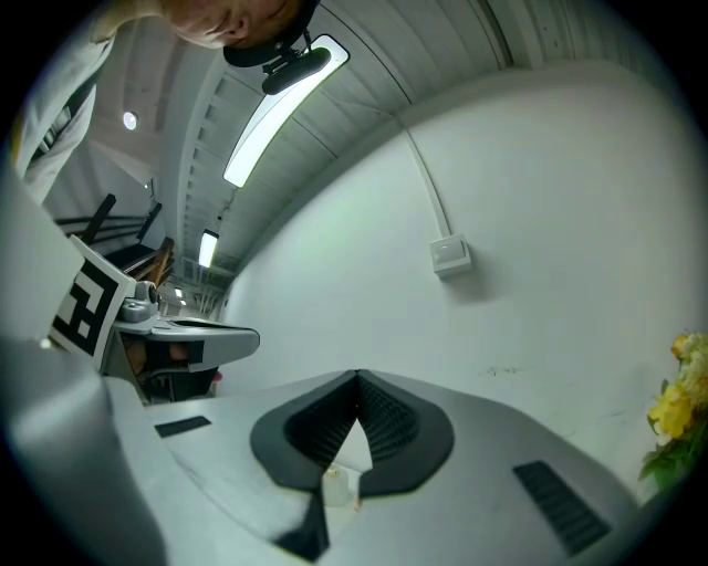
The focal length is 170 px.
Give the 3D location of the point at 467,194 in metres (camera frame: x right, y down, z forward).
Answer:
(0.300, -0.248, 0.373)

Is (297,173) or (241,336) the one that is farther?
(297,173)

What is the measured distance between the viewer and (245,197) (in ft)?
4.514

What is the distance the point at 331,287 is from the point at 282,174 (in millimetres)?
1233

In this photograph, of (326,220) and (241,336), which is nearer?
(241,336)

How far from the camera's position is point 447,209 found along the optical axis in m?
0.404

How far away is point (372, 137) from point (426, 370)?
1230mm

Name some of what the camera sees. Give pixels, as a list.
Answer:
- bottle (335, 486)

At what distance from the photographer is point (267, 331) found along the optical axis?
957 mm

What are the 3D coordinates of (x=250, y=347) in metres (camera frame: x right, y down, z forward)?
(-0.087, 0.051, 0.118)

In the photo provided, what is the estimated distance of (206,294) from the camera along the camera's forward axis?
286.6 centimetres

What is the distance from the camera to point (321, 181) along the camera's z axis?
112.1cm

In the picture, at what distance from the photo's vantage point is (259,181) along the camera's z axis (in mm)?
1240

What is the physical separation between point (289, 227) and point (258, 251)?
80.4 cm

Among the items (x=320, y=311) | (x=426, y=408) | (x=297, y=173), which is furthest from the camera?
(x=297, y=173)

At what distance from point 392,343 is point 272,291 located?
3.077ft

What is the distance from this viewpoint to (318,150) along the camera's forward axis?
1044 millimetres

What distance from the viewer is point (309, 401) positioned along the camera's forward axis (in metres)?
0.068
